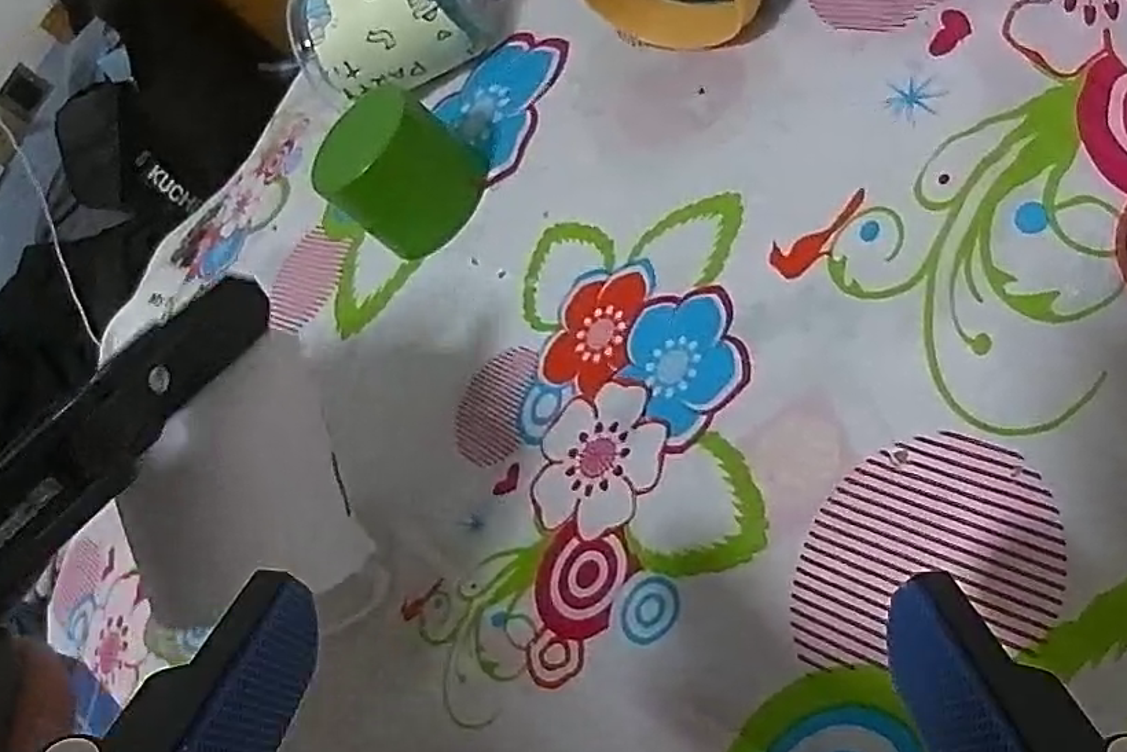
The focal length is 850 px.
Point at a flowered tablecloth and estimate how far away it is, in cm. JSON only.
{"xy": [1086, 271], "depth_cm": 16.6}
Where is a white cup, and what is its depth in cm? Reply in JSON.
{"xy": [249, 491], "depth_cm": 19.8}
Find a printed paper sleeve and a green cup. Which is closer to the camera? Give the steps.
Printed paper sleeve: pixel (386, 22), depth ≈ 33.1 cm
Green cup: pixel (402, 175), depth ≈ 29.0 cm
Depths: 29.0 < 33.1
Closer: green cup
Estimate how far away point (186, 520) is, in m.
0.19
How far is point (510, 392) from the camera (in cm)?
25.4
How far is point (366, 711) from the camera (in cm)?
22.8
